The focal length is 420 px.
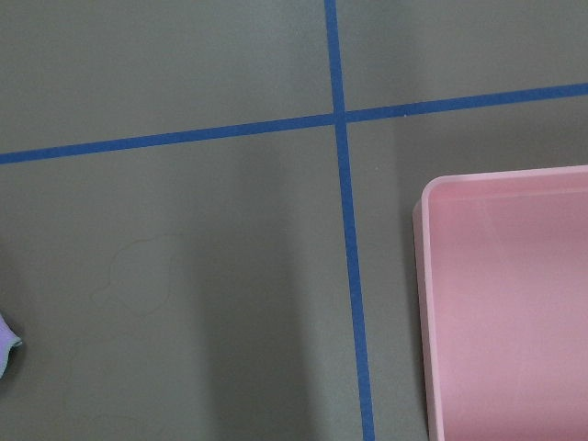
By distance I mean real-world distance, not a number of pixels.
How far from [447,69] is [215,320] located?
0.997 feet

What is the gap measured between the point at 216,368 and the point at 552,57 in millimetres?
400

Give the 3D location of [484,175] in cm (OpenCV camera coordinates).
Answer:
(11.8, -2.7, 26.4)

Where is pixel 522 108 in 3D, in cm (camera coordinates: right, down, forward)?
(19.3, -9.4, 36.1)

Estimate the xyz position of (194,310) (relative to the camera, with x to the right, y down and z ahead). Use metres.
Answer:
(-0.093, 0.084, 0.392)

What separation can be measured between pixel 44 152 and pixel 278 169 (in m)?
0.23

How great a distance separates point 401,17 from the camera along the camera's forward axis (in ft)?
1.23

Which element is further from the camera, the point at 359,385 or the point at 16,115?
the point at 16,115

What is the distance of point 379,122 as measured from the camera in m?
0.38

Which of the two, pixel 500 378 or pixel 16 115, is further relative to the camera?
pixel 16 115

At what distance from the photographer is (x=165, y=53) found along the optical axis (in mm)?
399

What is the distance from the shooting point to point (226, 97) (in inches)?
15.42

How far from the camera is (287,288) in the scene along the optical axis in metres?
0.38

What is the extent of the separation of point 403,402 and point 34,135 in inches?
16.79

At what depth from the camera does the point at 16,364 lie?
0.41 m

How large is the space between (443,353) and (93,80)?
1.336ft

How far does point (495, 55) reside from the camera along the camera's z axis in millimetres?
364

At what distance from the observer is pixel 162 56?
15.73 inches

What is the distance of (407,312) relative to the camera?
369mm

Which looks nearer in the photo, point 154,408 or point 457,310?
point 457,310

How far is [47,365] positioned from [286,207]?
27.8 cm
